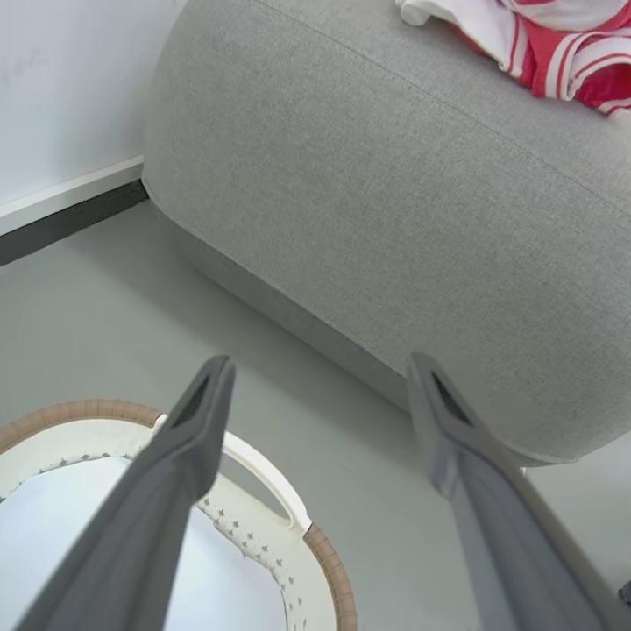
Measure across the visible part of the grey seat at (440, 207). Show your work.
True span ≈ 30.8 cm
Edge pixels: (371, 384), (496, 69)
Apparent span = √((496 − 371)² + (384 − 69)²) = 339 px
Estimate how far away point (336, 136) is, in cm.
33.9
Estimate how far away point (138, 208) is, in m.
0.62
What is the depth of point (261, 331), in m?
0.55
